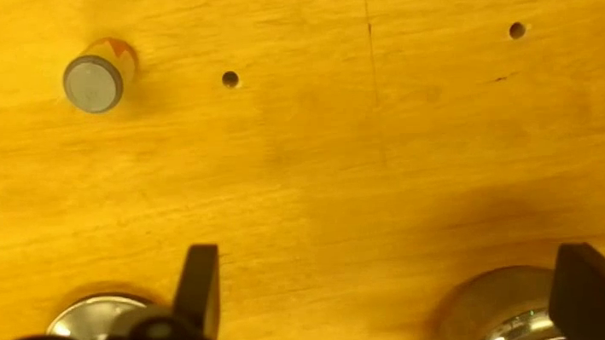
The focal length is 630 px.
- Tell me the distance from the camera to the spot at [93, 318]. Answer in centimeters. Round it.
- 39 centimeters
- Determine the distance from the spot at [498, 314] to point [131, 36]. Answer in centimeters. Round it.
- 26 centimeters
- Checking: how far is the spot at [498, 314] from my camera right now? Answer in centimeters. Round it.
- 36 centimeters
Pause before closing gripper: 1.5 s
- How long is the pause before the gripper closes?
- 1.5 s
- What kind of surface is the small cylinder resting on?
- It is resting on a yellowish wooden surface with a few small dark holes in it.
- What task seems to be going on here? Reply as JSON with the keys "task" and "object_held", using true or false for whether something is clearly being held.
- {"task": "seems to be handling objects, exact goal unclear", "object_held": false}
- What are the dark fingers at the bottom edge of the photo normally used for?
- Gripping and picking things up
